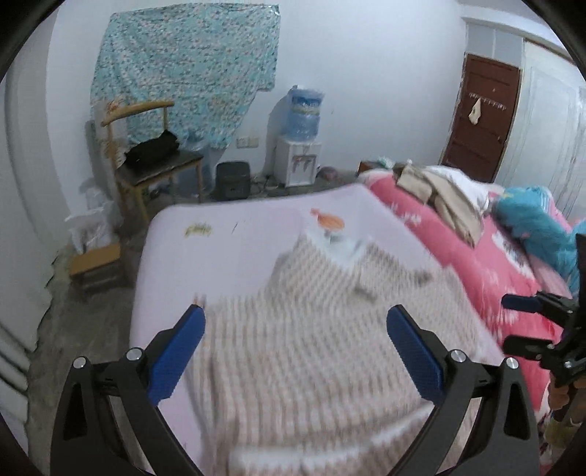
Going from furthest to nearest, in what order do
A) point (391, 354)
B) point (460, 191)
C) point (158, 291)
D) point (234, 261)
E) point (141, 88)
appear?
point (141, 88) → point (460, 191) → point (234, 261) → point (158, 291) → point (391, 354)

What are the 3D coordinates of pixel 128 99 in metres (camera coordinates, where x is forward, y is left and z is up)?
(0.966, 1.118, 1.003)

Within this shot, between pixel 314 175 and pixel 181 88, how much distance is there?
1236 mm

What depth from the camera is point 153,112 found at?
3.701ft

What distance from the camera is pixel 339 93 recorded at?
149.3cm

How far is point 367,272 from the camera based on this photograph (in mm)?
381

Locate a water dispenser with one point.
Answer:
[300, 147]

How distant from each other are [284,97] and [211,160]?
28.52 inches

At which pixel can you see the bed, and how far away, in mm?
(227, 234), 447 mm

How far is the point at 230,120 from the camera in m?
1.412

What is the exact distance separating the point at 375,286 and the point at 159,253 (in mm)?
396

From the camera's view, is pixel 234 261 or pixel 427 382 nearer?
pixel 427 382

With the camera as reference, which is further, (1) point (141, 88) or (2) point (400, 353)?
(1) point (141, 88)

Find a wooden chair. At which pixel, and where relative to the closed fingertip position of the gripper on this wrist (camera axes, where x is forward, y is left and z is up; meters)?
[160, 171], offset (0.705, 0.587, 0.370)

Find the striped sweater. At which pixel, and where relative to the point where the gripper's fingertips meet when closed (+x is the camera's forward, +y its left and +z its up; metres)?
[330, 330], offset (0.138, -0.048, -0.071)

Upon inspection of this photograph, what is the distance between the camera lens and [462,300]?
305mm

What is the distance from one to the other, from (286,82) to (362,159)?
103.6cm

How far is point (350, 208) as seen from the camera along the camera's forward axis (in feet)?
1.849

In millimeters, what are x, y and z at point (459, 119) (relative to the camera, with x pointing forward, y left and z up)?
(1911, -2099, 1603)

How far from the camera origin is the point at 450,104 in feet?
6.009

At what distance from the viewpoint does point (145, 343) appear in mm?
246
